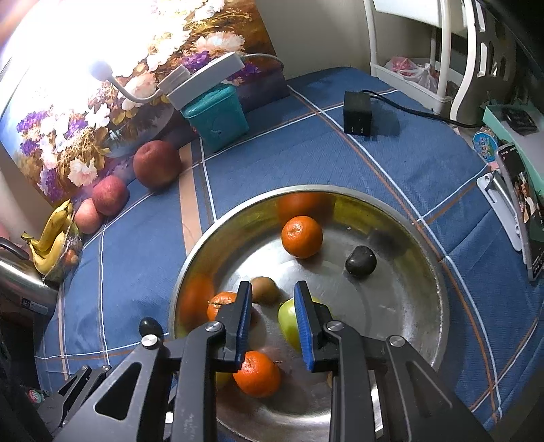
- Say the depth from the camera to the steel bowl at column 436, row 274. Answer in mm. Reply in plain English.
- From the viewpoint of this photo, the steel bowl at column 436, row 274 is 122 mm away.
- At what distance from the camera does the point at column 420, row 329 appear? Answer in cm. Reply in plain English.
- The estimated depth of the point at column 420, row 329 from the camera is 12.3 cm.
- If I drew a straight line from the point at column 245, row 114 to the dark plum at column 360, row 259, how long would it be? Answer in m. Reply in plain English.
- The dark plum at column 360, row 259 lies at a distance from the point at column 245, row 114 of about 0.319 m.
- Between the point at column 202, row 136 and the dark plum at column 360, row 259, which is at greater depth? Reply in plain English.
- Between the point at column 202, row 136 and the dark plum at column 360, row 259, the greater distance from the camera belongs to the point at column 202, row 136.
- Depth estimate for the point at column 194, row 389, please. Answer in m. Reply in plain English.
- The point at column 194, row 389 is at a depth of 0.048 m.
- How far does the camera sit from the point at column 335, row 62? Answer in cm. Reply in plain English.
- The point at column 335, row 62 lies at roughly 35.6 cm from the camera.
